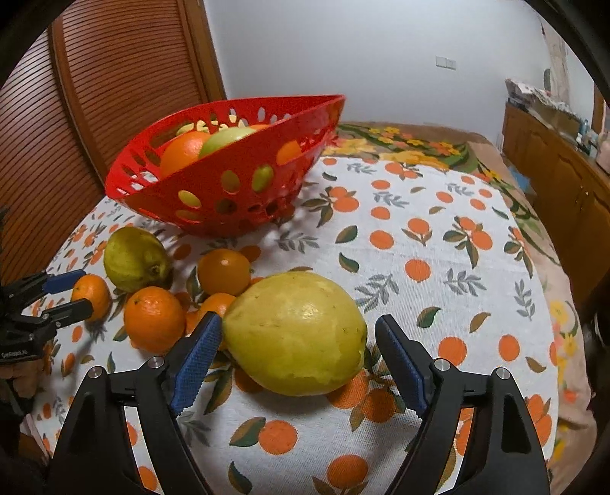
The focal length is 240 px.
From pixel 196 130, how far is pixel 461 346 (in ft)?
1.20

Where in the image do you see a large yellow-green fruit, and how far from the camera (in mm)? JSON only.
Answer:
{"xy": [296, 339], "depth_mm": 86}

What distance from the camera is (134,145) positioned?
207mm

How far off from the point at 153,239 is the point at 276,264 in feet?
0.35

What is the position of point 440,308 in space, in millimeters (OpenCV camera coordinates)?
(96, 38, 135)

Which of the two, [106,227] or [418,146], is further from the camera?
[418,146]

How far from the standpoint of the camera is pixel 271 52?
144.8 centimetres

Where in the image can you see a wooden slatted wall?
[114,76]

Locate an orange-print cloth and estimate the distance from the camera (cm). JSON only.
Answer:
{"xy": [439, 248], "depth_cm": 17.0}

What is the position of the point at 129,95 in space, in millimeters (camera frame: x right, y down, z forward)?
(-670, -623, 588)

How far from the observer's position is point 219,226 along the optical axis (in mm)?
181

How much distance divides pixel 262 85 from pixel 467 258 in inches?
87.63

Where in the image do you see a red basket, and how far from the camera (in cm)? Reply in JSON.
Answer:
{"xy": [229, 190], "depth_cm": 13.4}

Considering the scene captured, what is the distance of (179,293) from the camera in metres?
0.18

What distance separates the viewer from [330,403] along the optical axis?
109mm

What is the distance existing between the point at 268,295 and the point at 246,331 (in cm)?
1.8

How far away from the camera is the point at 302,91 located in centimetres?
169.3

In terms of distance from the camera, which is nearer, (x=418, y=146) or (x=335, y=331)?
(x=335, y=331)

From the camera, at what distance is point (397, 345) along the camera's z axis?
0.281 ft

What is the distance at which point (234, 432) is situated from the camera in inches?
3.98
